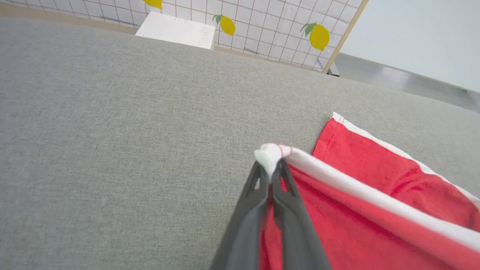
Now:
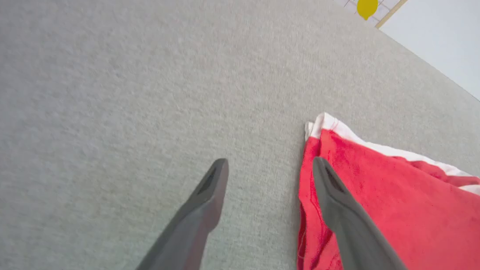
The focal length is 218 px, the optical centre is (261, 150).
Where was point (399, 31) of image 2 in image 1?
[359, 47]
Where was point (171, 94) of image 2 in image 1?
out of view
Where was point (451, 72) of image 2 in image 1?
[423, 67]
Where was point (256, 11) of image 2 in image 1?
[187, 125]
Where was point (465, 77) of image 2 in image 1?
[438, 68]
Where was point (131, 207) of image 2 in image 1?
out of view
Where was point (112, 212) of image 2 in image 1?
out of view
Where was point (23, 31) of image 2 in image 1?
out of view
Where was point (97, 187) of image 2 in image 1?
out of view
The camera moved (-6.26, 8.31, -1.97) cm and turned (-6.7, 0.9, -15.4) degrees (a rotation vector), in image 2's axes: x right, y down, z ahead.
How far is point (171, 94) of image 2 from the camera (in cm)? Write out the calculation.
In image 1: out of view, so can't triangulate
Depth ≈ 17.3 cm
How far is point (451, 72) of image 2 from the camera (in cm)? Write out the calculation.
In image 1: (423, 67)
Lens distortion: too large to triangulate
Depth ≈ 102.0 cm
